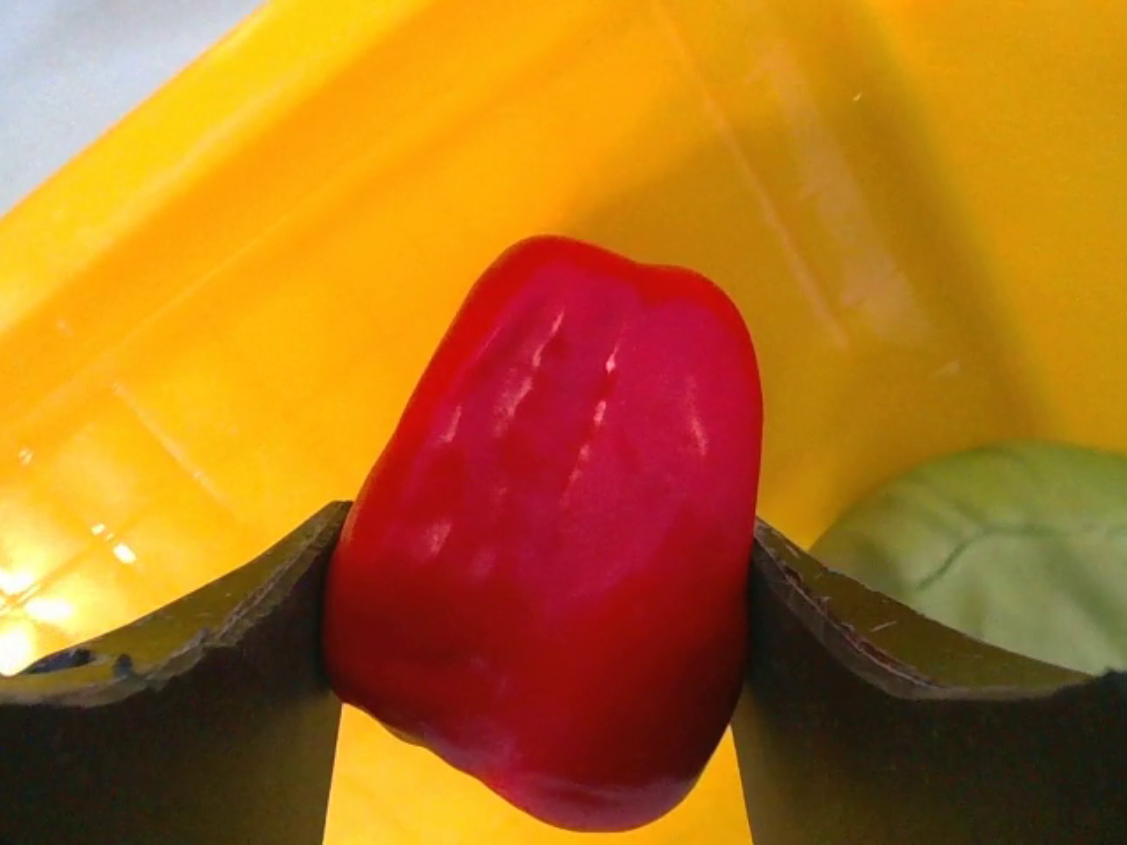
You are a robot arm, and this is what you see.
Swinging the camera to the left, is the cabbage lost from view earlier or later than the middle of the current shot?
earlier
If this image were mirrored left-to-right, would the cabbage then be to the left or right of the red pepper at pixel [562, 509]?
left
Would the yellow tray at pixel [139, 405] be cut away before the middle if you cropped the photo bit by bit from its left side?
yes
